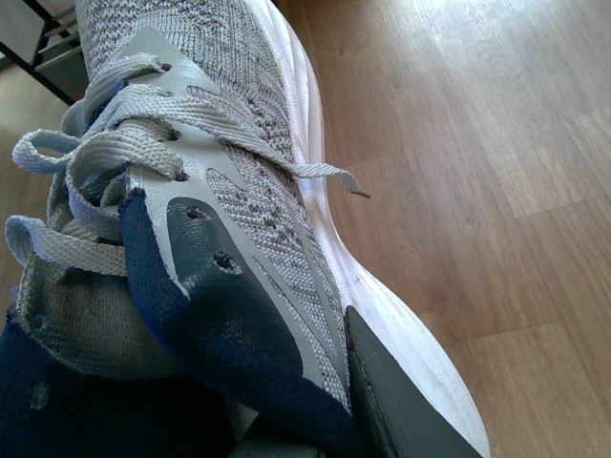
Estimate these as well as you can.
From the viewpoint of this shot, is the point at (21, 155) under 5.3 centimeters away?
No
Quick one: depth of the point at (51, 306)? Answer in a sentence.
The point at (51, 306) is at a depth of 9 centimeters.
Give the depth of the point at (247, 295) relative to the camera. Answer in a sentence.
From the lens, the point at (247, 295) is about 7 centimeters away.
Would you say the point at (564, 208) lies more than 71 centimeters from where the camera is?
No
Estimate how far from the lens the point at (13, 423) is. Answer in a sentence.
From the lens, the point at (13, 423) is about 8 centimeters away.
